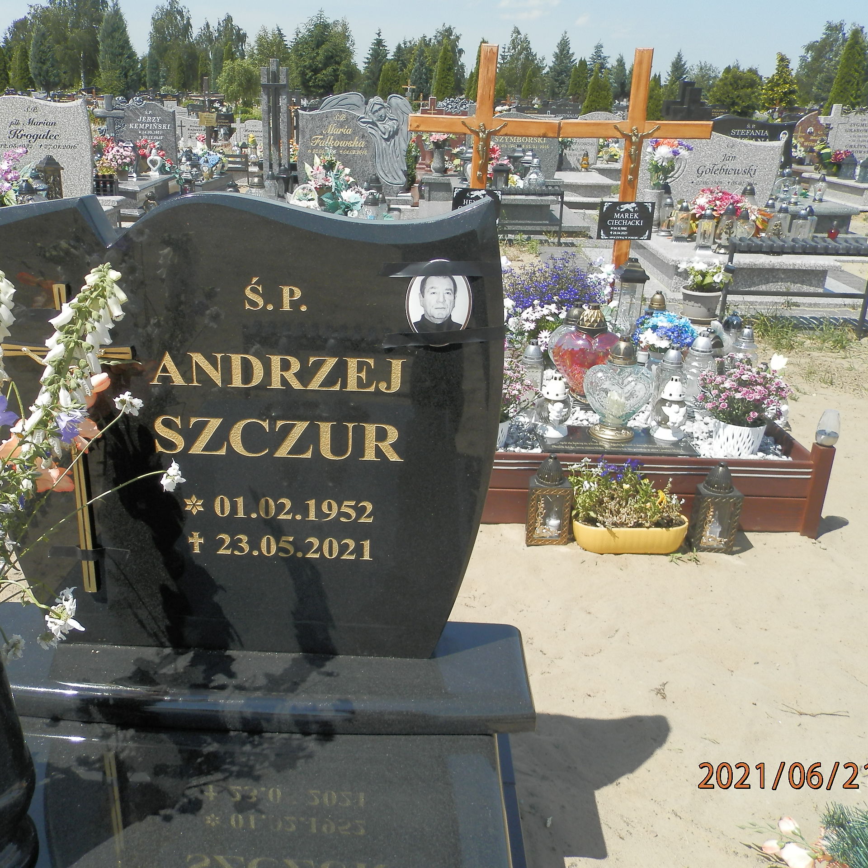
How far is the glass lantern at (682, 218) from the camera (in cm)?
571.6
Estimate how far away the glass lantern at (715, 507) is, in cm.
235.9
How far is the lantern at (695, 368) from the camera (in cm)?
310.6
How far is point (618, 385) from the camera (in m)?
2.714
